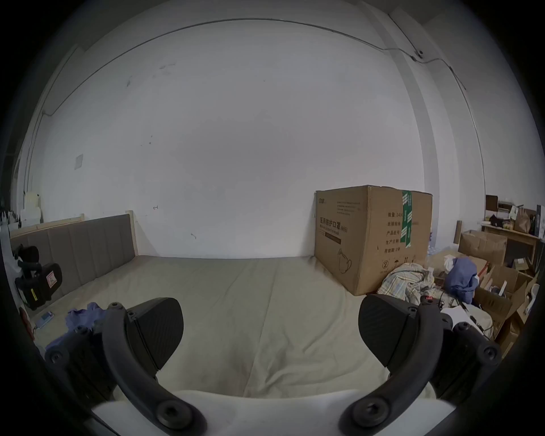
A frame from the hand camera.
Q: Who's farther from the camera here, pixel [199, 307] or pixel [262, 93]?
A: pixel [262, 93]
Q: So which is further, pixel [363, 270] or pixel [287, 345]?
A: pixel [363, 270]
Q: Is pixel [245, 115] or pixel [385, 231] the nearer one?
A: pixel [385, 231]
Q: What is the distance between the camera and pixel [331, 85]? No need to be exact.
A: 1.07 metres
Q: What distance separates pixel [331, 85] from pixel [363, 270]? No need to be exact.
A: 1.51 metres
